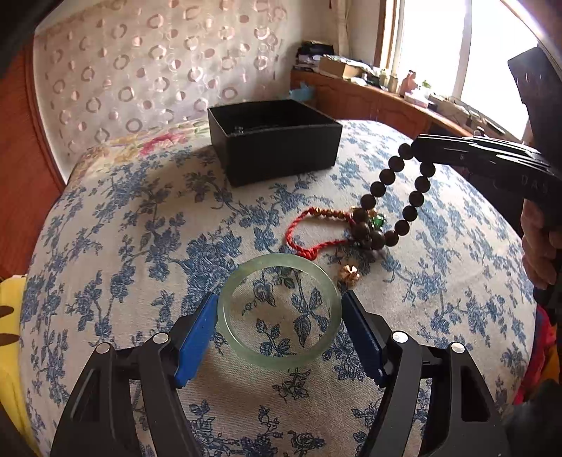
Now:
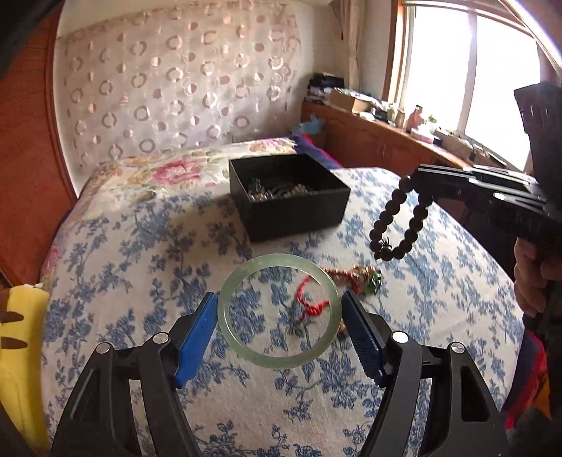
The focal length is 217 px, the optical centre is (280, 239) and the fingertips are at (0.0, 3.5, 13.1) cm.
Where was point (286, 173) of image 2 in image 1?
[271, 121]
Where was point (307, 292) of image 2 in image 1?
[297, 235]
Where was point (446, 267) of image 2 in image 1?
[455, 216]
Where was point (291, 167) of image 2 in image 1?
[277, 113]
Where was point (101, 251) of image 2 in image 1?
[76, 218]
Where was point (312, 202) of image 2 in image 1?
[299, 136]
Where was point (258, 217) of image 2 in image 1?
[238, 153]
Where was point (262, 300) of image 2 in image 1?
[243, 246]
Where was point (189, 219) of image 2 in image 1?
[166, 173]
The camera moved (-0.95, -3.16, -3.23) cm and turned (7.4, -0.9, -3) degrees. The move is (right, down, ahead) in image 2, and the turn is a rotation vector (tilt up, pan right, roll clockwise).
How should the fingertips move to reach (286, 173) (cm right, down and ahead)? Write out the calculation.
Match in image 1: (271, 121)
Lens distortion: too large to triangulate
Depth ≈ 34.2 cm
Right of the camera ≈ 0.9 cm
Down from the camera ≈ -10.7 cm
Offset = (right, down, depth) - fingertips = (0.9, -10.7, 34.2) - (0.0, 3.5, 13.1) = (0.9, -14.2, 21.1) cm
Is that point where the fingertips would close? no
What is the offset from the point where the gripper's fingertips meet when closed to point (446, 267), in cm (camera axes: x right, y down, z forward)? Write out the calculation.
Match in image 1: (455, 216)
Lens distortion: too large to triangulate
Depth ≈ 23.9 cm
Right of the camera ≈ 23.6 cm
Down from the camera ≈ 4.0 cm
Offset = (right, down, depth) - fingertips = (23.6, 4.0, 23.9) - (0.0, 3.5, 13.1) = (23.6, 0.5, 10.8) cm
Is that point where the fingertips would close? no
